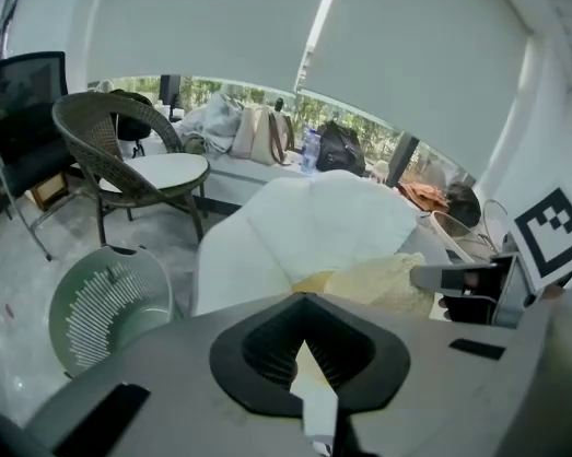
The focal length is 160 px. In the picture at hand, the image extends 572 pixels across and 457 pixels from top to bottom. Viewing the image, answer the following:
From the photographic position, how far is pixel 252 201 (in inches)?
19.18

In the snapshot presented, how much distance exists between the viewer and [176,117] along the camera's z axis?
0.768m

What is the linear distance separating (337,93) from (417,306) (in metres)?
0.985

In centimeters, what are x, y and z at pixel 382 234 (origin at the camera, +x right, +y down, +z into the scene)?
(35.4, 2.7, 55.3)

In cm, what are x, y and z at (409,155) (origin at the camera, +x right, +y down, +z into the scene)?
(85.1, -49.6, 89.7)

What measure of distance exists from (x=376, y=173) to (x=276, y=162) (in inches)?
22.55

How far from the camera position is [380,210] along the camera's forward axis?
1.826 ft

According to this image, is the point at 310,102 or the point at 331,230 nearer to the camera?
the point at 331,230

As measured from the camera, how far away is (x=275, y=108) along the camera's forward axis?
693mm

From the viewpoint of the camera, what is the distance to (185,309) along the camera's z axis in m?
0.559

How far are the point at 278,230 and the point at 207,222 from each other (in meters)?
0.635

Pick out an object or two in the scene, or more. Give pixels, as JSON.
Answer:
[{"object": "basket", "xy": [113, 304]}]

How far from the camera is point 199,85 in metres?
0.876

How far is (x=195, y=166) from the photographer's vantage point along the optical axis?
0.539m

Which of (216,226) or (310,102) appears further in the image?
(310,102)

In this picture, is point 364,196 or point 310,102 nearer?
point 364,196

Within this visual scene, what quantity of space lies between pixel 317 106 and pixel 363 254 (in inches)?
42.08

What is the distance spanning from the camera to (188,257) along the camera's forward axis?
73.7cm
